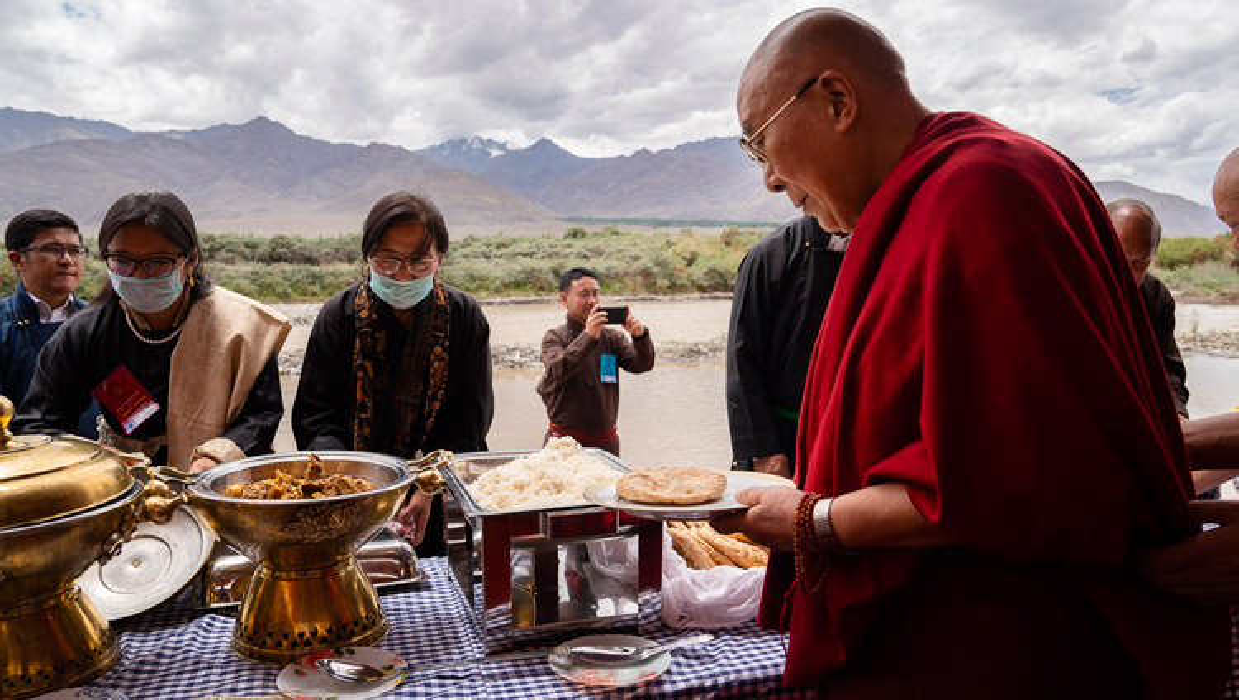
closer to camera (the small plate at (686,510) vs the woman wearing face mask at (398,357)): The small plate.
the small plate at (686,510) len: 26 cm.
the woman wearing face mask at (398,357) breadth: 42 cm.
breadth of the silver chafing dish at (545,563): 33 cm.
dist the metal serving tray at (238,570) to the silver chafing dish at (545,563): 49 cm.
